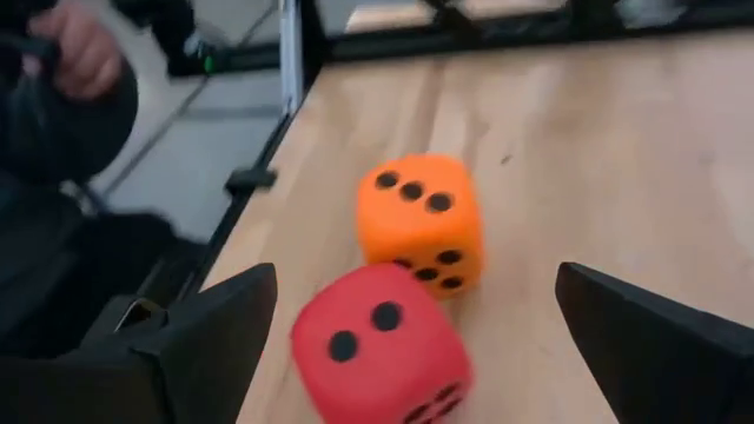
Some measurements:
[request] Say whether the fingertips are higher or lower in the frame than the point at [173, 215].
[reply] Lower.
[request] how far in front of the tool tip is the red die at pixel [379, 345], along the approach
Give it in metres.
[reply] About 0.06 metres.
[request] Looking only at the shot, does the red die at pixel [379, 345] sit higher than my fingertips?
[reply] No.
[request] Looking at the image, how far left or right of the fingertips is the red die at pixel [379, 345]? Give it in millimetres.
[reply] Left 10 millimetres.
